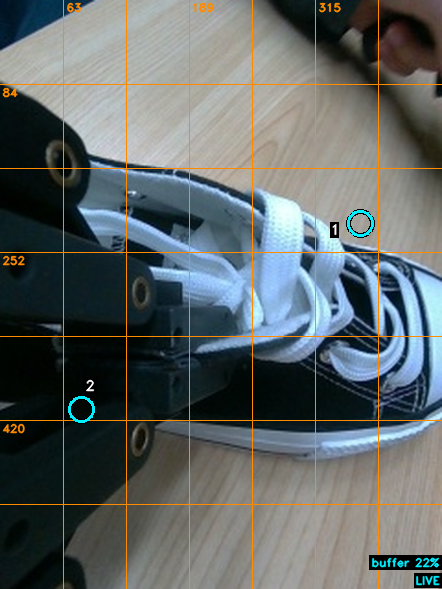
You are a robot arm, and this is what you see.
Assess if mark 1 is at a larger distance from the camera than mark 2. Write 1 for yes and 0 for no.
1
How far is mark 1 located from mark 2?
218 millimetres
